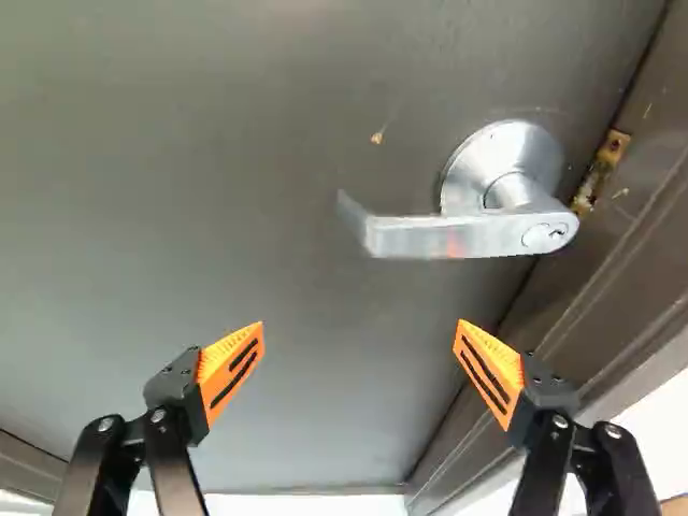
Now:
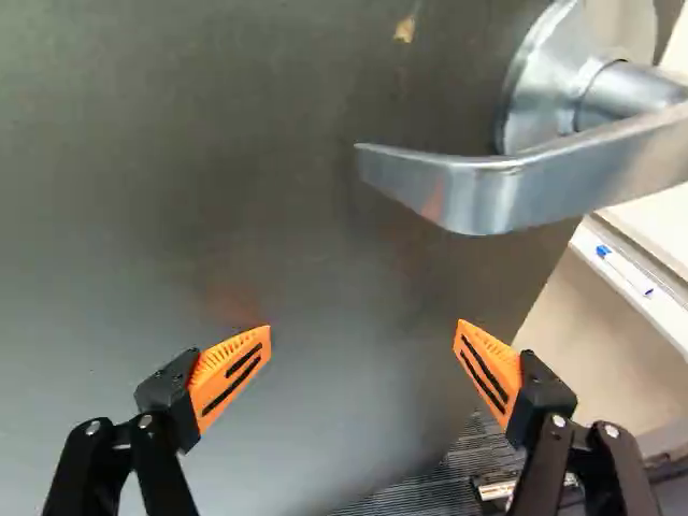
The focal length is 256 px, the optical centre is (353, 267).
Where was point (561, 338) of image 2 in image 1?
hidden
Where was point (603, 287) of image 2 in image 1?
hidden
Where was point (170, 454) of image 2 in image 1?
on the gripper
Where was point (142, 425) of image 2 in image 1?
on the gripper
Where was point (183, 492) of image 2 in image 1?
on the gripper
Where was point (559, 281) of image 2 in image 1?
hidden
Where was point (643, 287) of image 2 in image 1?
hidden
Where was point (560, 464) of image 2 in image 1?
on the gripper
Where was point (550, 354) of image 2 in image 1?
hidden
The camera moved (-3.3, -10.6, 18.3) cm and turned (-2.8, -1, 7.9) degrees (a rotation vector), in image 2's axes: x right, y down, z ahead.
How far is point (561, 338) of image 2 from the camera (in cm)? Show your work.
Same point in image 1: hidden, so can't triangulate
Depth: about 79.5 cm
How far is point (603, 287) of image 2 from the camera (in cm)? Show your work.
Same point in image 1: hidden, so can't triangulate
Depth: about 64.1 cm
